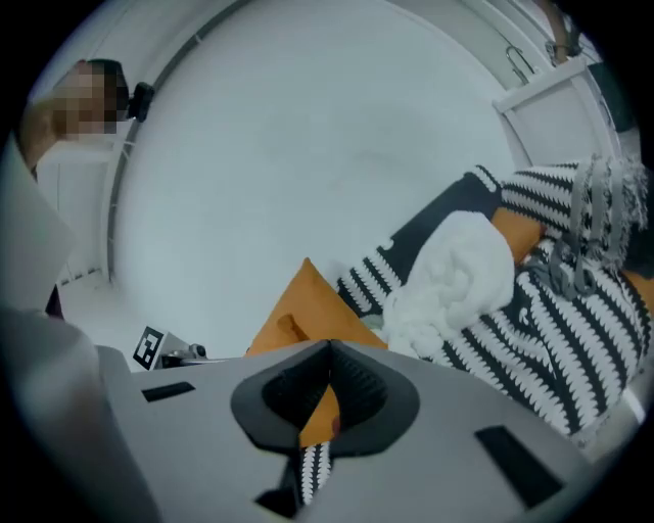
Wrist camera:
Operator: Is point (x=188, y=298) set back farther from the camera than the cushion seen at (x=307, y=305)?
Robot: Yes.
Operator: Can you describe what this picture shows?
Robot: A fisheye view from above a gripper shows a white surface with black-and-white patterned textiles, a fluffy white bundle and orange fabric items, while a person with a blurred face is at the upper left.
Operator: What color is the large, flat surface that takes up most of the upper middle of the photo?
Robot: White
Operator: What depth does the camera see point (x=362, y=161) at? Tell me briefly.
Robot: In this image, the depth of point (x=362, y=161) is roughly 528 millimeters.
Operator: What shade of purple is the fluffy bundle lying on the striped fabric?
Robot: It's white, not purple.
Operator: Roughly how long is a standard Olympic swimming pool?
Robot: 50 meters
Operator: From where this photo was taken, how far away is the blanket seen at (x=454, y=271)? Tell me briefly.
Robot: Looking through the camera, the blanket seen at (x=454, y=271) is about 383 millimeters away.
